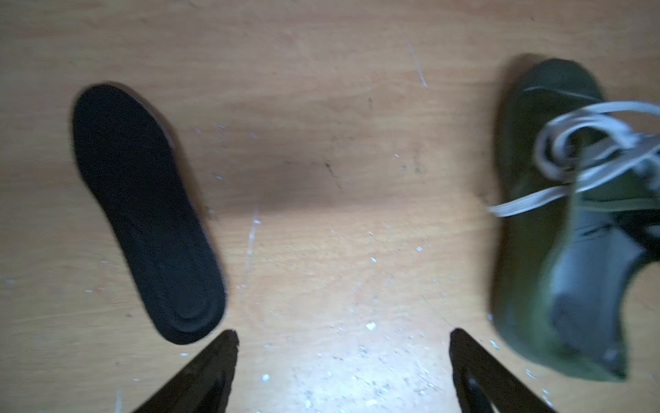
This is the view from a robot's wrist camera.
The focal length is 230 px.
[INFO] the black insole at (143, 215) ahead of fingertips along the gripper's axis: 12 centimetres.
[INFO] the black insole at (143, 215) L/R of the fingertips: Left.
